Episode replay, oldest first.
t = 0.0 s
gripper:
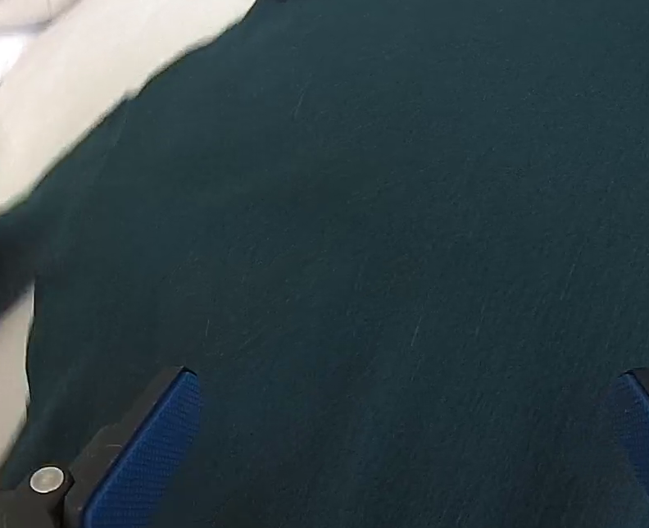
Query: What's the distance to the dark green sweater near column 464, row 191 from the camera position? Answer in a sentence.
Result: It's about 21.3 centimeters away.
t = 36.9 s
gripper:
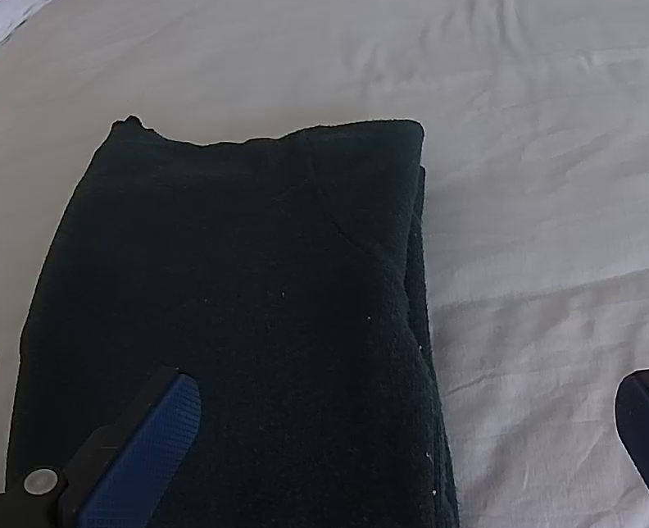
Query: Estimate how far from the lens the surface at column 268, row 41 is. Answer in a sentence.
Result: Its depth is about 50.6 centimeters.
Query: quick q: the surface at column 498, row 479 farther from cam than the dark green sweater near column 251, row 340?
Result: No
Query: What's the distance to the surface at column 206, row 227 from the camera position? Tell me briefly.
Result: Estimated at 30.1 centimeters.
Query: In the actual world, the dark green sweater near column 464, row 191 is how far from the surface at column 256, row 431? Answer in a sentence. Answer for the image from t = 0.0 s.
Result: They're about 13.5 centimeters apart.
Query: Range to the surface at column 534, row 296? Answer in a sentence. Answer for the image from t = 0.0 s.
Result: It's 17.5 centimeters away.
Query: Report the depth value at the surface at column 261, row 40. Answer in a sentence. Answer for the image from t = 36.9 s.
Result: Its depth is about 51.3 centimeters.
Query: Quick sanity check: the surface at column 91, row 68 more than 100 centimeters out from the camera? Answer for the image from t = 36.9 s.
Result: No
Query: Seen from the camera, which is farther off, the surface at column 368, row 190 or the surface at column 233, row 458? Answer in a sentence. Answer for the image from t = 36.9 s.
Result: It would be the surface at column 368, row 190.
